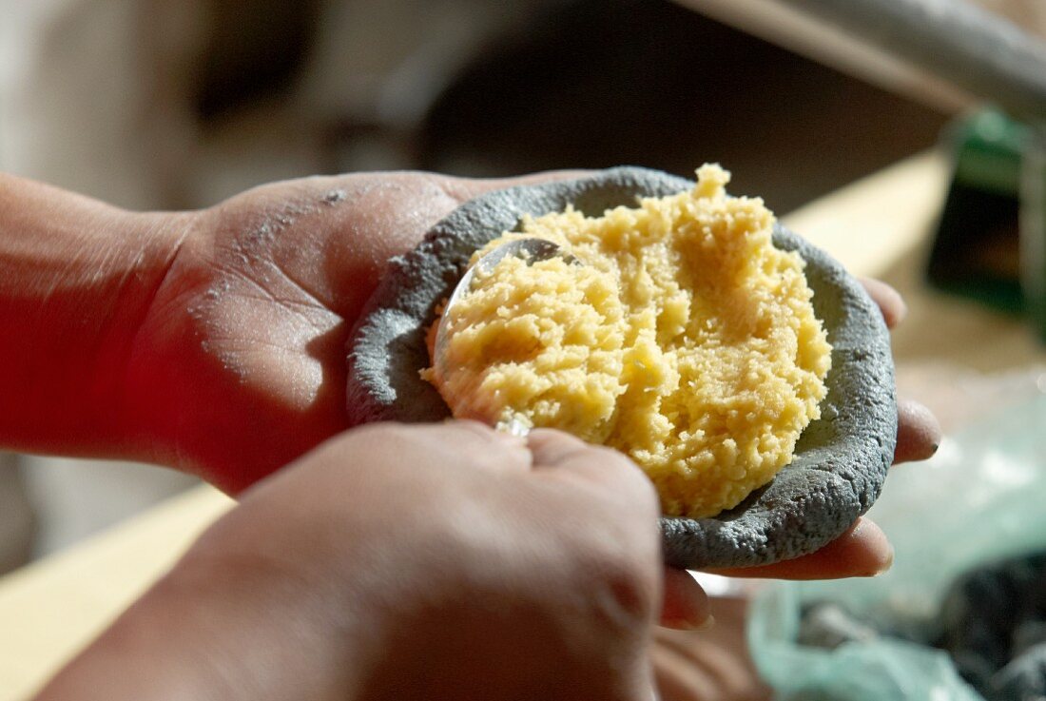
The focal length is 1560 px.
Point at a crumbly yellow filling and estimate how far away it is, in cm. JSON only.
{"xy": [651, 341], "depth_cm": 35.4}
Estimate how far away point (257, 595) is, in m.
0.260
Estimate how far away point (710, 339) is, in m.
0.367
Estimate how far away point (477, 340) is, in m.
0.342
